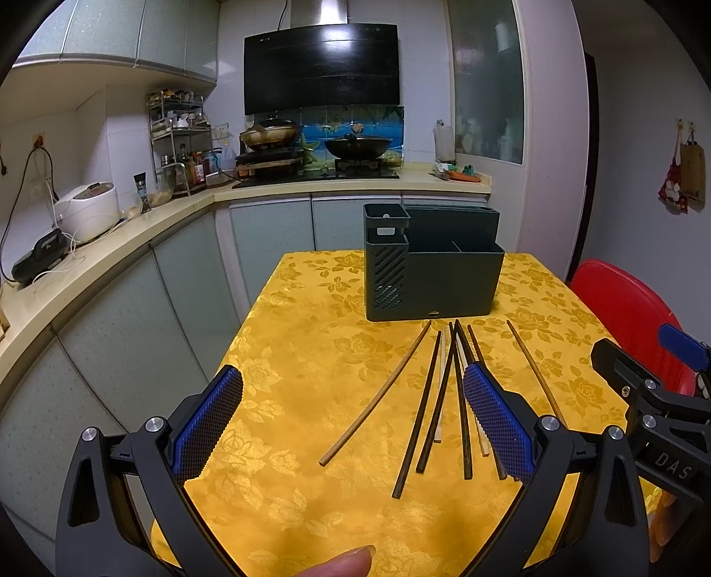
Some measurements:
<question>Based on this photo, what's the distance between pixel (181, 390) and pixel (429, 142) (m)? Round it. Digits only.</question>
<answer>1.74</answer>
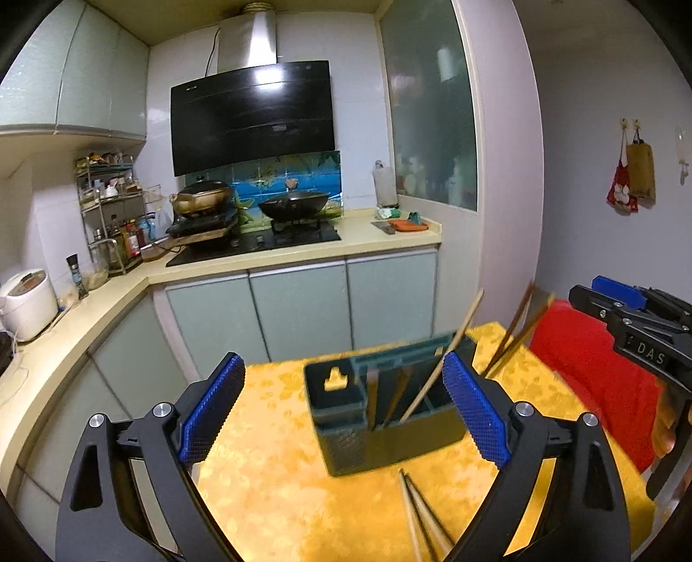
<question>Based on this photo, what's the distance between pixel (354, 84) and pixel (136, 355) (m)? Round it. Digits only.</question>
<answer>1.65</answer>
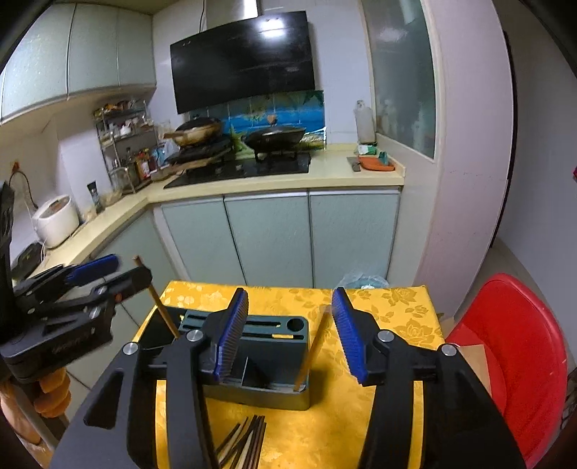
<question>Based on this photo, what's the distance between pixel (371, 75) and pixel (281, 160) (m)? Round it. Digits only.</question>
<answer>0.76</answer>
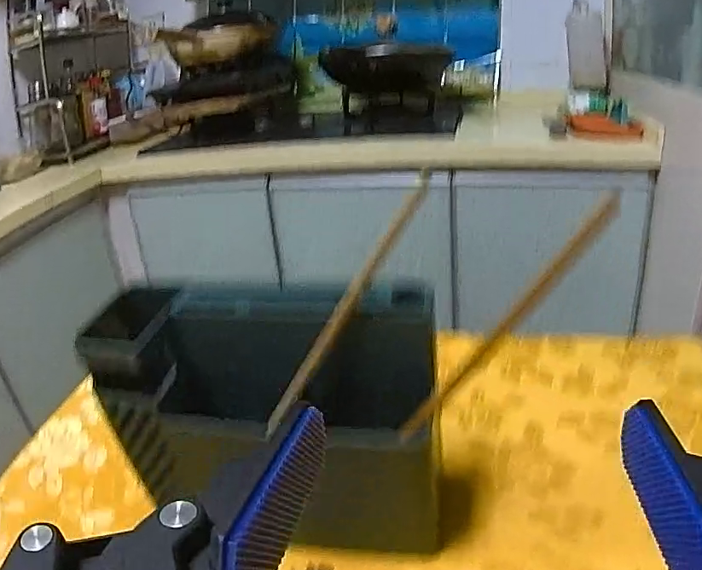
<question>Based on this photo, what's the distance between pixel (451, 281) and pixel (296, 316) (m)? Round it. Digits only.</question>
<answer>0.78</answer>
